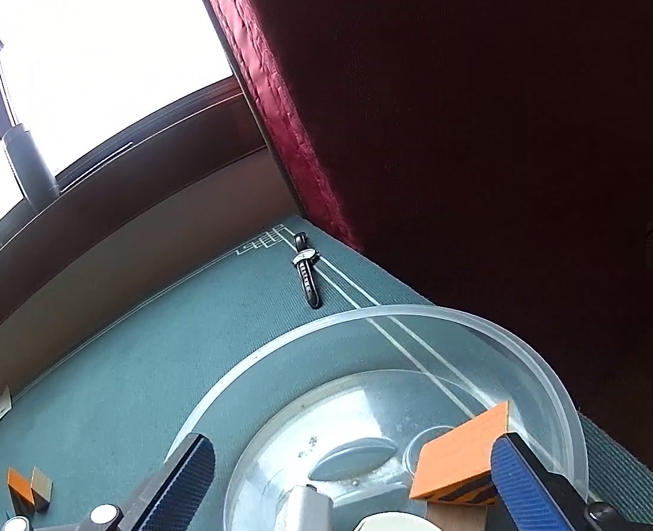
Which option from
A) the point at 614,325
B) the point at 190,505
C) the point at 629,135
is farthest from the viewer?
the point at 614,325

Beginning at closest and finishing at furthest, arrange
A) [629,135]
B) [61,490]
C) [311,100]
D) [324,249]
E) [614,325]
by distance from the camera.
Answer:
1. [61,490]
2. [311,100]
3. [324,249]
4. [629,135]
5. [614,325]

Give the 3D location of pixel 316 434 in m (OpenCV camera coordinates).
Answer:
(-0.007, 0.104, 0.209)

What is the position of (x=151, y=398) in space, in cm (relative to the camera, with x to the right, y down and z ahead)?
(-17.4, 12.1, 30.9)

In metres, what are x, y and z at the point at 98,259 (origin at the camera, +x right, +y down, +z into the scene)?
(-0.406, -0.028, 0.563)

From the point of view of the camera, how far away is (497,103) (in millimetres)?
434

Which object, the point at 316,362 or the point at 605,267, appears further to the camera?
the point at 605,267

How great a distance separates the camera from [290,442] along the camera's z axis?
0.210 meters

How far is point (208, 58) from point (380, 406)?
768 mm

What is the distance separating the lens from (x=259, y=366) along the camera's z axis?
0.243 meters

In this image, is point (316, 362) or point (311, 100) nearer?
point (316, 362)

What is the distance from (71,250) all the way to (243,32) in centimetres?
45.4

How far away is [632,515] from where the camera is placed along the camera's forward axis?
3.53 inches

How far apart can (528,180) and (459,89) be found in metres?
0.180

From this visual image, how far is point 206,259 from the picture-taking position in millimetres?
627

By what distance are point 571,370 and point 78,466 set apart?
2.962 ft

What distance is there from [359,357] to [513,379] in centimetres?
11.3

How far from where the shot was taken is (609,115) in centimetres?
52.5

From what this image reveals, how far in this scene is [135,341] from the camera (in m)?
0.433

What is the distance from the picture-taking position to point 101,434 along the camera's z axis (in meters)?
0.288

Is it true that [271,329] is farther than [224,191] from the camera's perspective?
No

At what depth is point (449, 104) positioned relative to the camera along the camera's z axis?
414 millimetres

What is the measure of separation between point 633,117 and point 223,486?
3.164 ft
